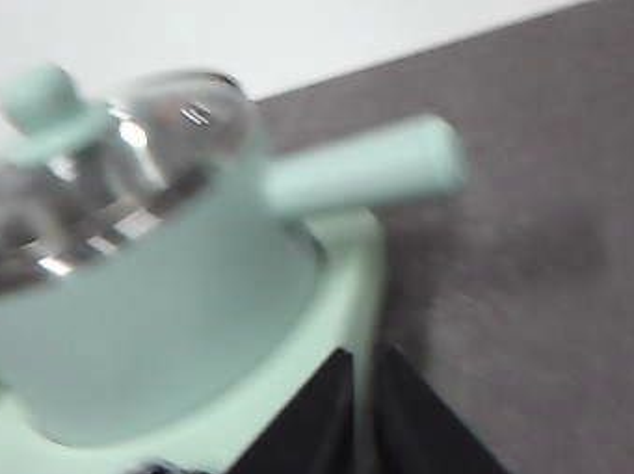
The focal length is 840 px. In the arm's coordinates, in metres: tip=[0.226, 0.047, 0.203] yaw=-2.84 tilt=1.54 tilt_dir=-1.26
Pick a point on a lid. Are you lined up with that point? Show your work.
Lid: pixel (97, 171)
Where the gripper would land if it went straight down: below the picture
Error right in the picture ~ -0.130 m
Error up in the picture ~ 0.232 m
Picture right, in the arm's axes = (cos(yaw), sin(yaw)) = (cos(-2.84), sin(-2.84)) = (-0.955, -0.297)
Picture up, in the arm's axes = (-sin(yaw), cos(yaw)) = (0.297, -0.955)
Move = error right * picture right + error up * picture up = -0.130 * (-0.955, -0.297) + 0.232 * (0.297, -0.955) = (0.193, -0.183) m
Goal = tip + move = (0.226, 0.047) + (0.193, -0.183) = (0.419, -0.136) m
Length of the move = sqrt(0.193**2 + (-0.183)**2) = 0.266 m
Lined up (within 0.02 m)? 0.266 >= 0.02, so no
